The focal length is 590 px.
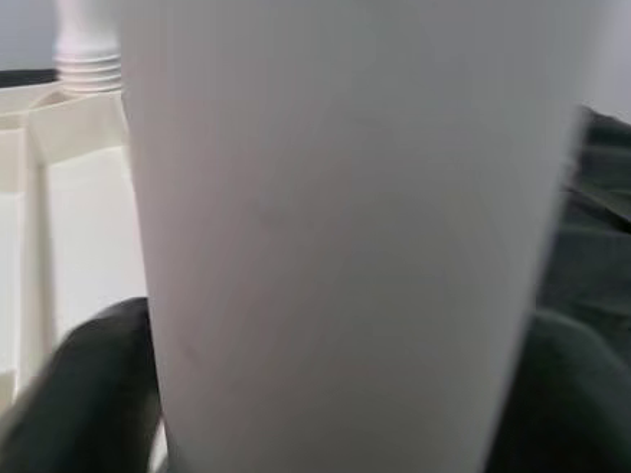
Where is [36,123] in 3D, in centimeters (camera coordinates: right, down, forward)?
(-15.6, -6.4, 31.3)

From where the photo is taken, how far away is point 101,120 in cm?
33.0

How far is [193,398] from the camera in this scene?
58mm

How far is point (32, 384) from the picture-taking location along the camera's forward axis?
6.2cm

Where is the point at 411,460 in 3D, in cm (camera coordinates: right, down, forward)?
(0.9, 2.2, 5.7)

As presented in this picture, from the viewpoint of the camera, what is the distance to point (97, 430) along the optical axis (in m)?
0.059

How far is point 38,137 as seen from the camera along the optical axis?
0.312 m

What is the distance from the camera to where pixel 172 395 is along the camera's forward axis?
0.198 ft

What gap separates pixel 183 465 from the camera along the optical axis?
63 millimetres

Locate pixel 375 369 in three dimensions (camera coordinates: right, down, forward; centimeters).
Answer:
(0.5, 1.2, 5.4)

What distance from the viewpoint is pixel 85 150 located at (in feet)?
1.065

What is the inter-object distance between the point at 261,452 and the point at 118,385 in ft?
0.065

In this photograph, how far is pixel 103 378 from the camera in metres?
0.064

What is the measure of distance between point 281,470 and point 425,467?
1.4 cm
